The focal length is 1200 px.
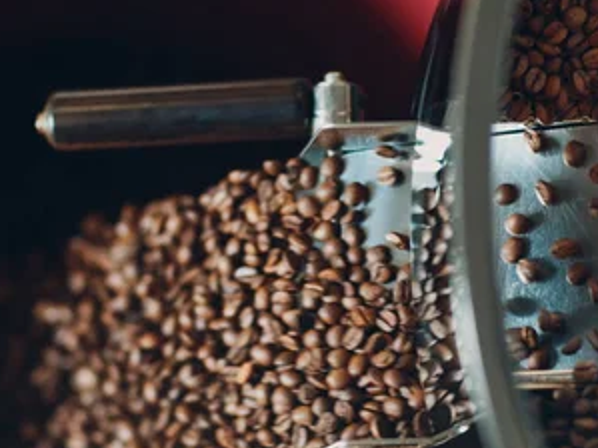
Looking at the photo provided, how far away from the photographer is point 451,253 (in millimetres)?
508

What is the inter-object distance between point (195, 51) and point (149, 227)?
136 mm

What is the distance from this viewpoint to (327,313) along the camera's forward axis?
0.70 m

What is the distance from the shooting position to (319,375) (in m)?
0.70

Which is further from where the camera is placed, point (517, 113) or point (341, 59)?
point (341, 59)

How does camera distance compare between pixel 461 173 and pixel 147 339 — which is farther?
pixel 147 339

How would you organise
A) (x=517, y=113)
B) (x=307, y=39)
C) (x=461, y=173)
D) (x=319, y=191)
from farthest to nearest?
1. (x=307, y=39)
2. (x=319, y=191)
3. (x=517, y=113)
4. (x=461, y=173)

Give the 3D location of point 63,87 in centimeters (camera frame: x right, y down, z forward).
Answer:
(-18, -10, 92)

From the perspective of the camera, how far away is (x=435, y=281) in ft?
1.86

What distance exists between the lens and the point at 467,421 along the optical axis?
55 centimetres

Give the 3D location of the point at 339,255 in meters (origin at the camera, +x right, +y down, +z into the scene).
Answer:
(0.02, 0.02, 0.69)

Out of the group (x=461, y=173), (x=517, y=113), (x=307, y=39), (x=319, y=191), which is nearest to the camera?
(x=461, y=173)

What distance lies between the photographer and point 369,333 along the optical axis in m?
0.68

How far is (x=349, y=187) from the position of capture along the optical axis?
0.68 m

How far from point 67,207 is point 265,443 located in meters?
0.29

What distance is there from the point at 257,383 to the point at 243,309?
0.05 metres

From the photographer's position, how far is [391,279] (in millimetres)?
661

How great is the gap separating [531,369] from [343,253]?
17 cm

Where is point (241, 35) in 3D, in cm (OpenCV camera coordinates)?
(-4, -14, 86)

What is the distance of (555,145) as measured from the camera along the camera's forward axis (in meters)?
0.56

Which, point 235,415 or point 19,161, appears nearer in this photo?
point 235,415

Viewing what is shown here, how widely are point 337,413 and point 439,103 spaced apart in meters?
0.20

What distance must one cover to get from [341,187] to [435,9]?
0.12m
